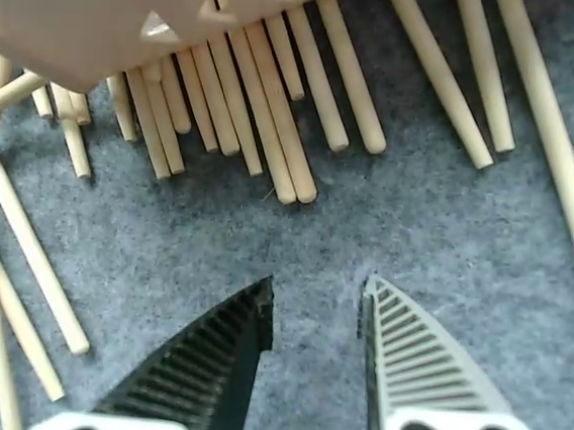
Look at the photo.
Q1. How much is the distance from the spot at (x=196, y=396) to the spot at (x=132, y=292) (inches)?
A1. 2.7 in

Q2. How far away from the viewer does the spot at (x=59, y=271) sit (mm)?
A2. 154 mm

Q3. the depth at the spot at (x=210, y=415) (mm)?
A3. 84 mm

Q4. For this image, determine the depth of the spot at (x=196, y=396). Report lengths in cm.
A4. 8.9 cm

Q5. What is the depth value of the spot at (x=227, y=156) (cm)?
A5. 14.3 cm

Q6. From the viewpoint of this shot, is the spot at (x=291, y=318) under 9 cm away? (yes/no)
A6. no

